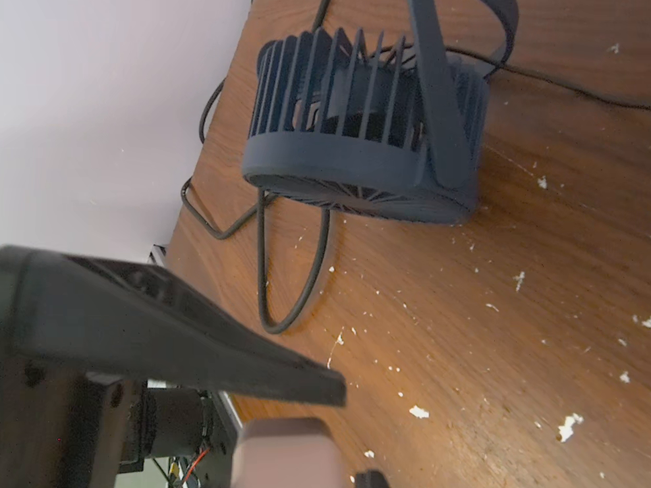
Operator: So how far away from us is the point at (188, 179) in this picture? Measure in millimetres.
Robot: Roughly 628 mm from the viewpoint.
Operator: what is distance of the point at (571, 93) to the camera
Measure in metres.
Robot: Its depth is about 0.239 m.
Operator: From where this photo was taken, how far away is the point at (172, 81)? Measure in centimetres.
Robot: 58.6 cm or so.
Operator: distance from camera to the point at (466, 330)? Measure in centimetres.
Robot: I'd say 25.7 cm.
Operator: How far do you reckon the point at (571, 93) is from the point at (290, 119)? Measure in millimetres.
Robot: About 143 mm apart.
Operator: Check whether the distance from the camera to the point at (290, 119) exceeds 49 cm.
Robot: No.
